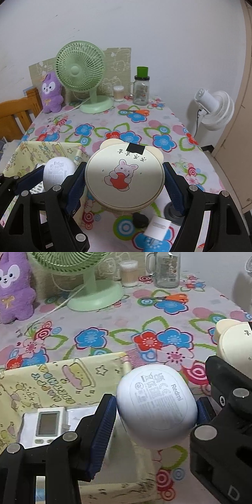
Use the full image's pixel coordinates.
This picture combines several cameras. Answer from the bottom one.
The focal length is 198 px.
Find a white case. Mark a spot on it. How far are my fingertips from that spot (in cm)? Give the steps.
Where the fingertips would meet: at (153, 400), depth ≈ 13.1 cm
White case: at (157, 407), depth ≈ 10.5 cm
Ahead = object depth - fingertip depth = 10.5 - 13.1 = -2.6 cm
Right of the fingertips ≈ 0.2 cm
Down from the fingertips ≈ -0.3 cm
Total distance = √(ahead² + right² + down²) = √((-2.6)² + 0.2² + (-0.3)²) = 2.6 cm
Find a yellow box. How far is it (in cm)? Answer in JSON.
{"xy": [1, 397], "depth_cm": 20.3}
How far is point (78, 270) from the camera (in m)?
0.412
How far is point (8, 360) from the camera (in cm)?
35.6
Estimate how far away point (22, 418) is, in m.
0.244
